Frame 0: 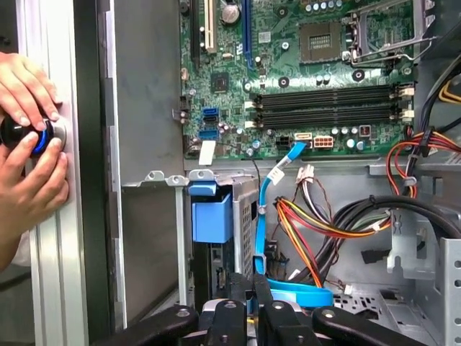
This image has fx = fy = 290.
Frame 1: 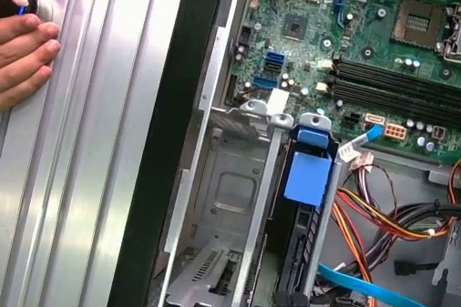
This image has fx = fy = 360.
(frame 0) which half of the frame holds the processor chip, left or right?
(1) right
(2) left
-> (1)
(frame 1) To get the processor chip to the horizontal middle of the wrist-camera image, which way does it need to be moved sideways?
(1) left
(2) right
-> (1)
